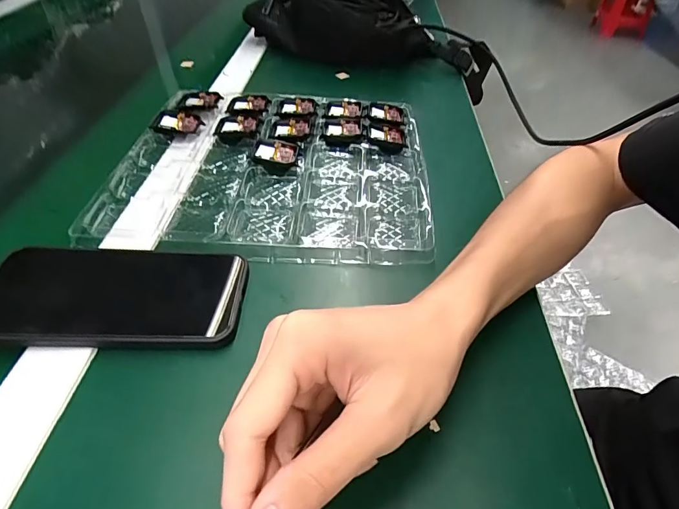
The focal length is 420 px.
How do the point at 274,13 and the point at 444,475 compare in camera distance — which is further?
the point at 274,13

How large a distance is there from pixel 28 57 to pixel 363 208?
916mm

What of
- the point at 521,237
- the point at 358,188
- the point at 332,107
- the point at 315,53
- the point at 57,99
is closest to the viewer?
the point at 521,237

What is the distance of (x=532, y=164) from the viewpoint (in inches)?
70.22

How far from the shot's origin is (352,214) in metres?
0.37

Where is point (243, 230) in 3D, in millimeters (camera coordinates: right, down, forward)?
(-78, -19, 356)

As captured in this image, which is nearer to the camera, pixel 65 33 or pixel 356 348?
pixel 356 348

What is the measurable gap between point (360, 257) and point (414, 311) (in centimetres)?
11.8

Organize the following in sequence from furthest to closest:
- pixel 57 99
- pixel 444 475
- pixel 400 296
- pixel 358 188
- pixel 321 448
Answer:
pixel 57 99
pixel 358 188
pixel 400 296
pixel 444 475
pixel 321 448

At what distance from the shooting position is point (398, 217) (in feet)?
1.23

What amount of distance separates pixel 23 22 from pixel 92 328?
0.90 metres

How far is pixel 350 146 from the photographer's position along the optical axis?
0.45m

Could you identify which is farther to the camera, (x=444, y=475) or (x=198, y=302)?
(x=198, y=302)

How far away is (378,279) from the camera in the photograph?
0.33 meters

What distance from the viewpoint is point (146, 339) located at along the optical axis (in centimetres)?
27.3

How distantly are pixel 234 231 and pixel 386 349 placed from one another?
0.671 feet

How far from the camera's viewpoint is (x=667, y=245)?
1.25 metres

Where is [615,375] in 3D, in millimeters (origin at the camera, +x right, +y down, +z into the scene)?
(716, 313, 1037)

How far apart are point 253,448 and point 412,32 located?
56.3cm

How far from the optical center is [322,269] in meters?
0.33

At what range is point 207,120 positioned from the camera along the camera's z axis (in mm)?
485

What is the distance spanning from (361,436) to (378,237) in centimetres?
19.5

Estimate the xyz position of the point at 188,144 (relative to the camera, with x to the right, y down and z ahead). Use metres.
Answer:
(-0.155, -0.113, 0.453)
